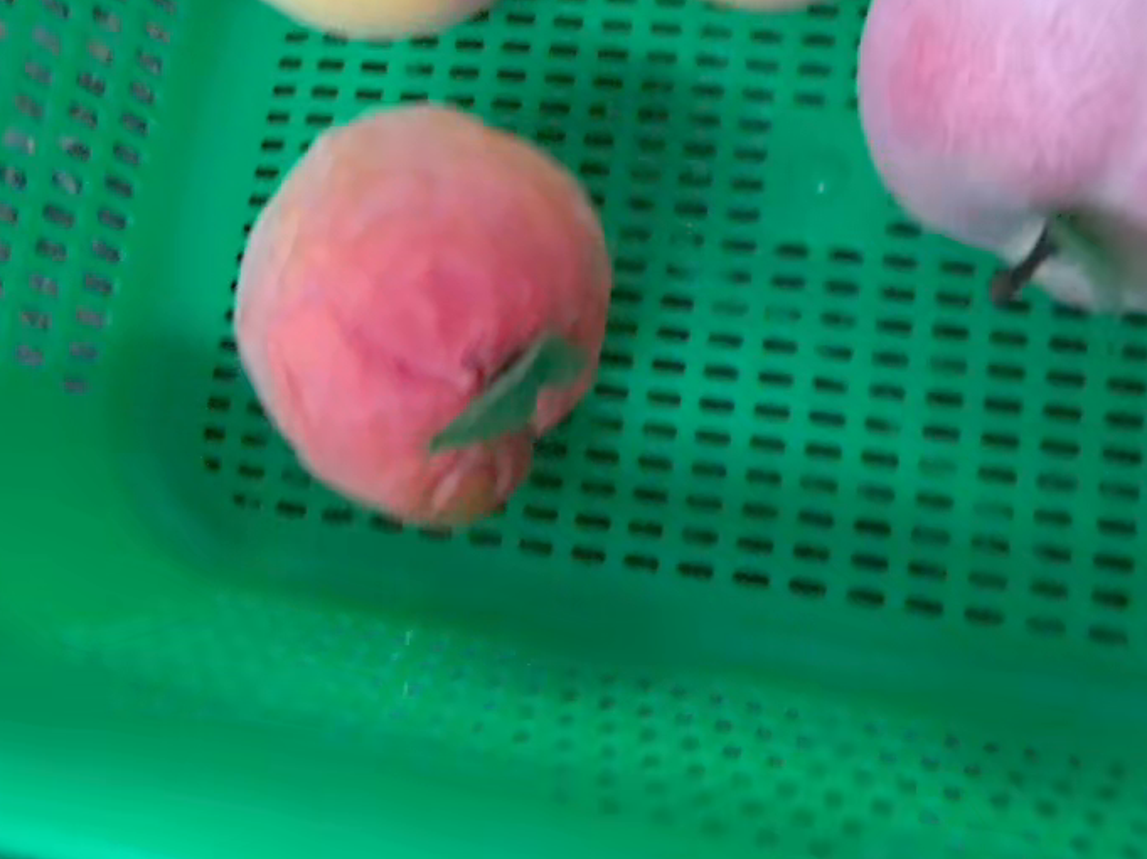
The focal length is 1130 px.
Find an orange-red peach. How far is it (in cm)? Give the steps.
Location: (423, 273)
Opposite edges: (305, 463), (535, 147)
Apparent span = sqrt((535 - 305)**2 + (463 - 147)**2) = 391 px
Physical span ~ 6.5 cm
Distance from the camera = focal length * physical span / apparent span = 1130 * 6.5 / 391 = 18.8 cm
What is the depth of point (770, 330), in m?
0.24
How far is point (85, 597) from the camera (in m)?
0.22
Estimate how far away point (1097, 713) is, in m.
0.22
